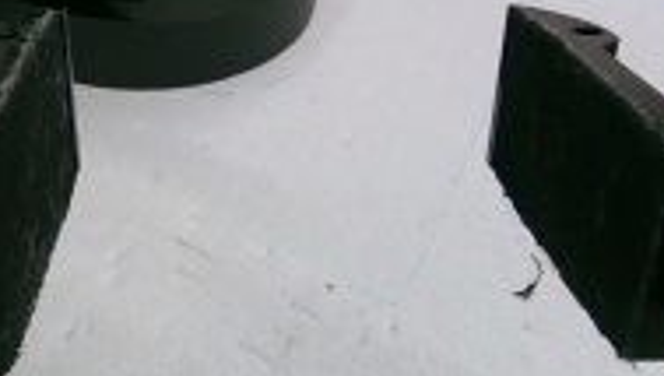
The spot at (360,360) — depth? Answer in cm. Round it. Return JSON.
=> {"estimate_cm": 21}
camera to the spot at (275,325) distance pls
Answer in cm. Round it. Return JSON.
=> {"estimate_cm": 21}
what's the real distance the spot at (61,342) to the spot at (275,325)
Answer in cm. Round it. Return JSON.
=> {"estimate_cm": 6}
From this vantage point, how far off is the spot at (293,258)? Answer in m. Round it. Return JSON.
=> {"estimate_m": 0.23}
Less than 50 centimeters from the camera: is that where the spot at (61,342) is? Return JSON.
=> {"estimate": true}
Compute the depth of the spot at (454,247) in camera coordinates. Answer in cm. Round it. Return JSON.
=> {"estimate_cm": 24}
